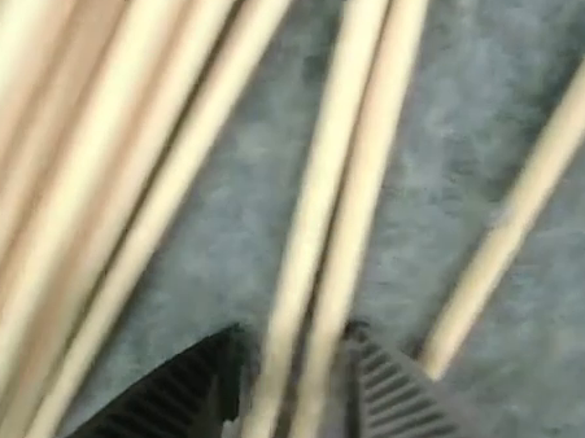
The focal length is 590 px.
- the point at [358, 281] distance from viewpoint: 126 mm
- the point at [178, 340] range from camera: 132 mm
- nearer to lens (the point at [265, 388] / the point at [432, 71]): The point at [432, 71]
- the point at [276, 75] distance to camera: 107 mm
